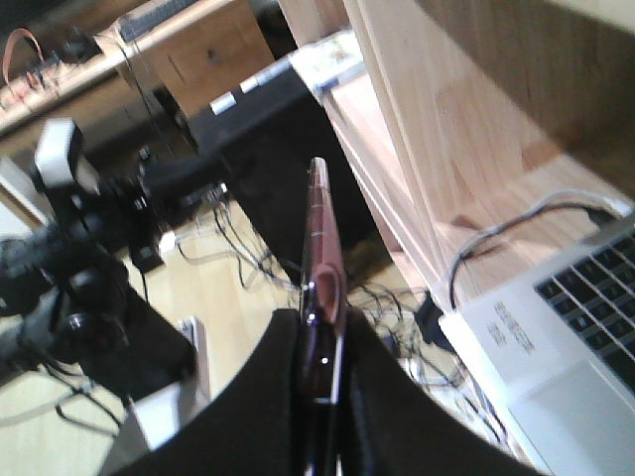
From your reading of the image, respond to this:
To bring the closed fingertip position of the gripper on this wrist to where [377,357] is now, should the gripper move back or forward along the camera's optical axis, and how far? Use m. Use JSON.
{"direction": "back", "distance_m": 0.028}

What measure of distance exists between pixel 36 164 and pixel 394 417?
0.390 metres

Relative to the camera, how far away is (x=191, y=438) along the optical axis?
2.57 inches

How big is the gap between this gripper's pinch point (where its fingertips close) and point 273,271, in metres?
1.575

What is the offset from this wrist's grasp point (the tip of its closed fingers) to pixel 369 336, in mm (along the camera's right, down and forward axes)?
(10, -7, -20)

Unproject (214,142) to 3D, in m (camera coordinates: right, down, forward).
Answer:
(-0.275, -0.215, 1.283)

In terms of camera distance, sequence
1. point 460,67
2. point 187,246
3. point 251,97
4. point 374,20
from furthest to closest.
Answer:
point 187,246 → point 251,97 → point 460,67 → point 374,20

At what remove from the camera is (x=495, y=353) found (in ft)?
1.350

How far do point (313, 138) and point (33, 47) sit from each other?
1322mm

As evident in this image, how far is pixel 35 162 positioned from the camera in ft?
1.253

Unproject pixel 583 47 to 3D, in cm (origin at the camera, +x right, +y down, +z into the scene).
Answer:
(24.7, -16.7, 46.4)

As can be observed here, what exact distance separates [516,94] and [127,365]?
0.488m

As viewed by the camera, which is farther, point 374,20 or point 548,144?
point 548,144

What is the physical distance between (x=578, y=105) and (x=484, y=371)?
0.293m

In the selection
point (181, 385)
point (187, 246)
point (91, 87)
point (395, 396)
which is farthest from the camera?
point (187, 246)

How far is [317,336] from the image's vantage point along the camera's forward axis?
0.099m

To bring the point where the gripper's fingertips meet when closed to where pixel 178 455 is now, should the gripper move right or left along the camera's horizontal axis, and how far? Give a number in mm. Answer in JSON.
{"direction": "left", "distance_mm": 17}

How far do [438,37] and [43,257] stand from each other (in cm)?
38.5

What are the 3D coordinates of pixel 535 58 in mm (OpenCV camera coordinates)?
(197, -153, 454)

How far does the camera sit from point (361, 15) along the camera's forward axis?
0.391m

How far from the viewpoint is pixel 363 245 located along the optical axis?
1641mm

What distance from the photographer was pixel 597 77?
1.618 feet

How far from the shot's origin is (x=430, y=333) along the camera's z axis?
1.147 m

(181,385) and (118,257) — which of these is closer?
(118,257)

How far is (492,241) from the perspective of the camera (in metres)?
0.501

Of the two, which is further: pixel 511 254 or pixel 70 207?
pixel 511 254

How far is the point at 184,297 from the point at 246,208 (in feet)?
1.777
